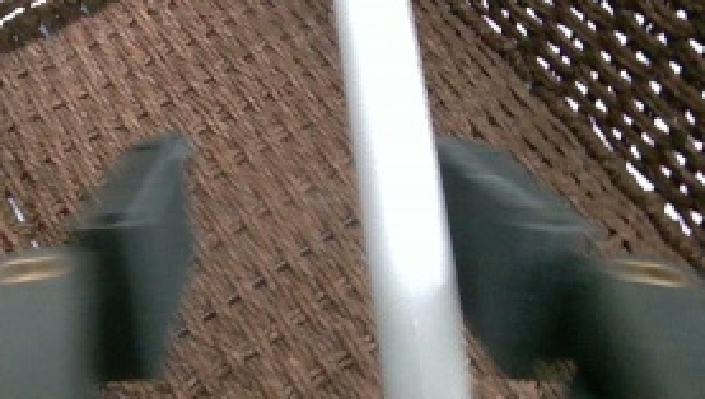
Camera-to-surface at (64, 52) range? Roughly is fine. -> 10 inches
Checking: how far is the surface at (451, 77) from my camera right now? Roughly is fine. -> 11 inches
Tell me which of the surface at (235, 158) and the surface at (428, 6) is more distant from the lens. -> the surface at (428, 6)
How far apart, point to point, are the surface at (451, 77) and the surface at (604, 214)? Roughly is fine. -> 4 inches
